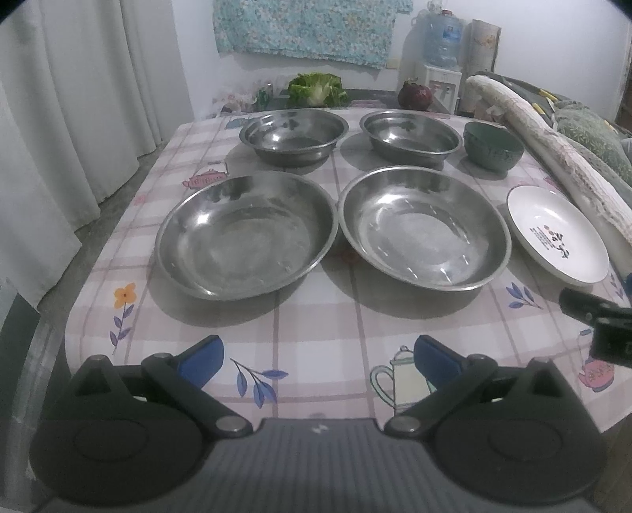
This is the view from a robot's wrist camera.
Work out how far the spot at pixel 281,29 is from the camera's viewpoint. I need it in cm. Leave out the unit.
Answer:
154.5
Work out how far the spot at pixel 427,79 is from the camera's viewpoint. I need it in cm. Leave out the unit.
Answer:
160.1
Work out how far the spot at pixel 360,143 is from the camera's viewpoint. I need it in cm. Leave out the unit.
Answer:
47.6
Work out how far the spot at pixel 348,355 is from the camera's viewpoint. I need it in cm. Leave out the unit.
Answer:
24.0
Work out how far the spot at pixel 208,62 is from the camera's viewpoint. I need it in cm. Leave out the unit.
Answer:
157.9
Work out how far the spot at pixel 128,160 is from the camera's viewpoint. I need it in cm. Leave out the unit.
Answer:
135.0
